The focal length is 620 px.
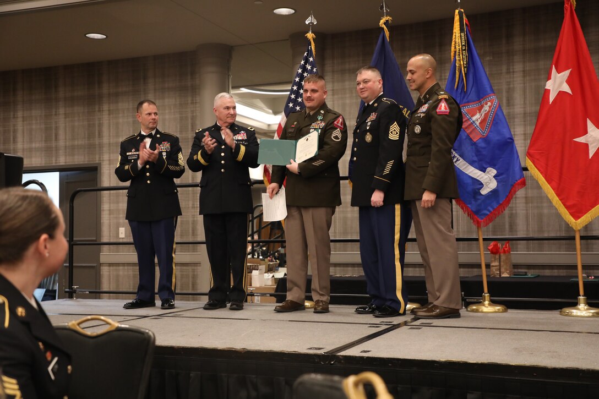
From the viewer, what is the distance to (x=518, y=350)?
2.40 m

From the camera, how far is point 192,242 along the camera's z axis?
5133 millimetres

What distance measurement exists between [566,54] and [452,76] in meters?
0.69

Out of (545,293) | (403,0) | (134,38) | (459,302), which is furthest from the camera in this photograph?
(134,38)

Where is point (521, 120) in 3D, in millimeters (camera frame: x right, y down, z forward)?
(2179, -778, 6113)

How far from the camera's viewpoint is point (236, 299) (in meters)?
4.07

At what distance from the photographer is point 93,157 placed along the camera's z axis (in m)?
7.88

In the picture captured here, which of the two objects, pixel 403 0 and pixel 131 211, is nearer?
pixel 131 211

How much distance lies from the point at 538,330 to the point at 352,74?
4.35 meters

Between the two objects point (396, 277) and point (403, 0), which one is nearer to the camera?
point (396, 277)

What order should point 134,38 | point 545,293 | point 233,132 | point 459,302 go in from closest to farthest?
point 459,302
point 233,132
point 545,293
point 134,38

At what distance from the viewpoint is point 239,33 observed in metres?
6.84

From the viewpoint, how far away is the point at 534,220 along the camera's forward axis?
5992mm

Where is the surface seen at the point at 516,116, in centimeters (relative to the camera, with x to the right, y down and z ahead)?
(213, -81, 614)

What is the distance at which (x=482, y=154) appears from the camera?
3.89 metres

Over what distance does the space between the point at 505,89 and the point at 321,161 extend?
3198 millimetres

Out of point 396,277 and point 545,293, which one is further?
point 545,293

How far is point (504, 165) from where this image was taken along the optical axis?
3877mm

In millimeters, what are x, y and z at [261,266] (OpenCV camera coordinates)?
(-443, 770, 7207)

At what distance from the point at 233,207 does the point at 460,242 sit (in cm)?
304

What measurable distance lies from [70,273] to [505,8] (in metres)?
4.80

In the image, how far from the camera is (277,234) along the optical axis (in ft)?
35.9

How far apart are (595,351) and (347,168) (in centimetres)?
454
